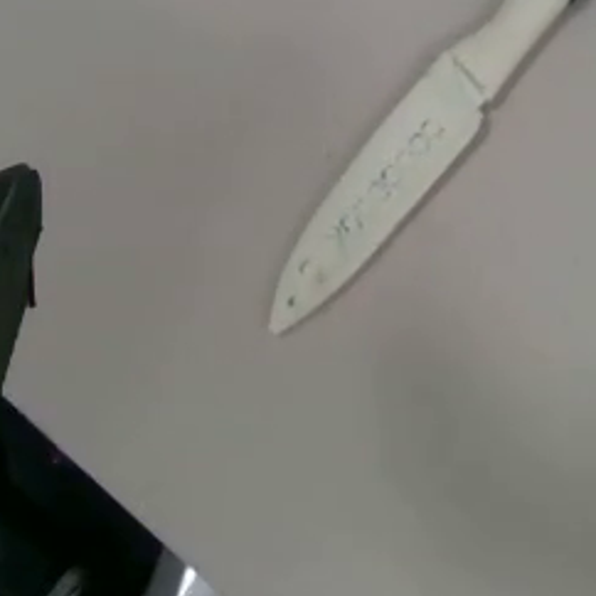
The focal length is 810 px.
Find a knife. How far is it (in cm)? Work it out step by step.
Pixel: (427, 131)
Edges: (422, 77), (481, 126)
Apparent span = sqrt((481 - 422)^2 + (126 - 77)^2) = 77 px
True span ≈ 2.9 cm
Depth = focal length * true span / apparent span = 810 * 2.9 / 77 = 30.5 cm
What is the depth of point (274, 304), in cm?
29.8
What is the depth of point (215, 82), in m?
0.319
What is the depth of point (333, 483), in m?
0.286
